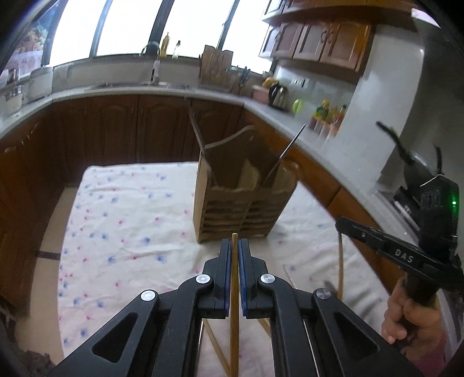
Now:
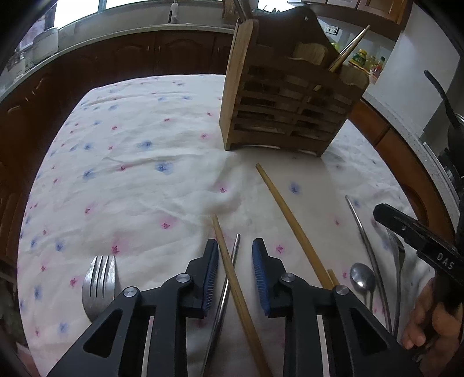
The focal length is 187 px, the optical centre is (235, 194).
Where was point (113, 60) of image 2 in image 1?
[100, 118]
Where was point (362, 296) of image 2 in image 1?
hidden
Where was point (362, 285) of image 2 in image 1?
hidden
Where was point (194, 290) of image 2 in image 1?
on the gripper
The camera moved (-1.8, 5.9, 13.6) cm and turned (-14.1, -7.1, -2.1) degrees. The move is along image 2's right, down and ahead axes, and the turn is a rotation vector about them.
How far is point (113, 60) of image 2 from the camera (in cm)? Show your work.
Same point in image 1: (100, 118)
Lens distortion: too large to triangulate
Estimated depth ~ 67.6 cm
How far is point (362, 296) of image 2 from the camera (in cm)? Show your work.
Same point in image 1: hidden, so can't triangulate
Estimated depth ~ 13.9 cm
